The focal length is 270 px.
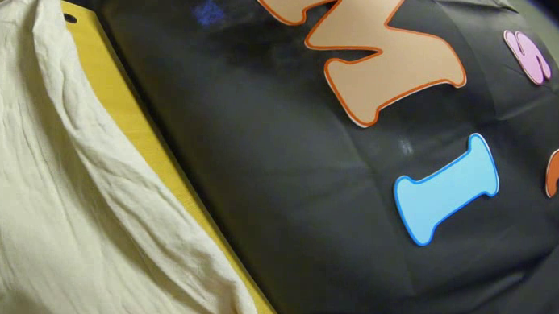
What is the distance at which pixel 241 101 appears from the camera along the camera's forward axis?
46.1 cm

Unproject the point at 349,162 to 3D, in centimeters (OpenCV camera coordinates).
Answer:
(12.7, 0.7, 46.0)

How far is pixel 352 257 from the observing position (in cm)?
45.8

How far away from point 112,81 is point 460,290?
3.161 ft

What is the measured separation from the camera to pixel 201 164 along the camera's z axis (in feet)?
1.591

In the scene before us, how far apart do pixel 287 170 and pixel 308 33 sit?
0.985 ft

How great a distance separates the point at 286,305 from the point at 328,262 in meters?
0.163

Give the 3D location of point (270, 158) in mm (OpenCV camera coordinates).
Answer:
(-16, 2, 471)

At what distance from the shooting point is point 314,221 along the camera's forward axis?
0.464m

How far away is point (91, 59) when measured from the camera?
0.401 metres

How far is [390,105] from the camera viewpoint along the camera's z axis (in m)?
0.445

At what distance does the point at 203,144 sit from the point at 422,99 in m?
0.431

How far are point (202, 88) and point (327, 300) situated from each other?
554 mm

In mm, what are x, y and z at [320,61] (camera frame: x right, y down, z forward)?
(78, -203, 447)

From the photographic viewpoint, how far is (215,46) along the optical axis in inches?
17.24

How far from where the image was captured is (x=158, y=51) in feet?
1.420

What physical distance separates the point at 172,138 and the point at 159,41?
0.763 feet

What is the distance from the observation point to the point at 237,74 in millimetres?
452
